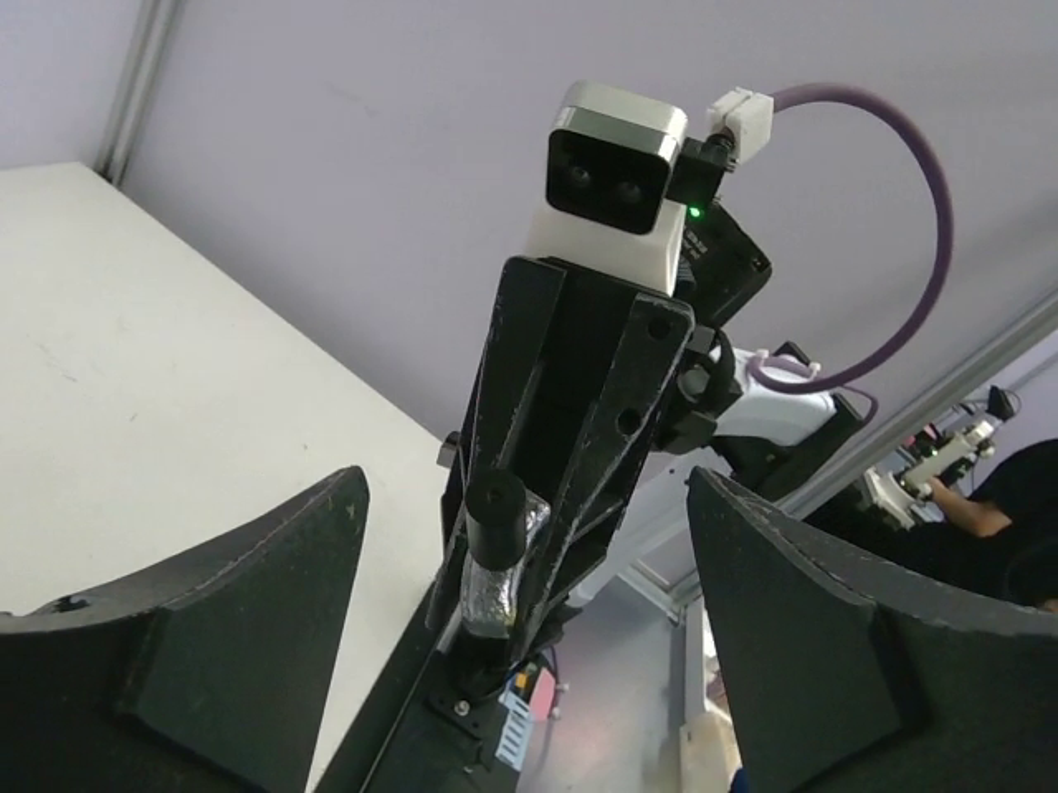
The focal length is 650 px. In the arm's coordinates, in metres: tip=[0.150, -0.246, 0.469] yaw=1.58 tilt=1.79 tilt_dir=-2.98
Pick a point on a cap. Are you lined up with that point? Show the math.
Cap: at (496, 501)
Going straight down, the gripper lands at: (514, 492)
Error right in the image ≈ -0.003 m
Error up in the image ≈ -0.002 m
Image right, in the arm's axes = (cos(yaw), sin(yaw)) = (cos(1.58), sin(1.58)) = (-0.009, 1.000)
Image up, in the arm's axes = (-sin(yaw), cos(yaw)) = (-1.000, -0.009)
Move = error right · image right + error up · image up = -0.003 · (-0.009, 1.000) + (-0.002) · (-1.000, -0.009) = (0.002, -0.003) m
Target = tip + move = (0.150, -0.246) + (0.002, -0.003) = (0.152, -0.249) m
Length of the move = √(0.002² + (-0.003)²) = 0.004 m
Lined up (within 0.02 m)? 0.004 < 0.02, so yes
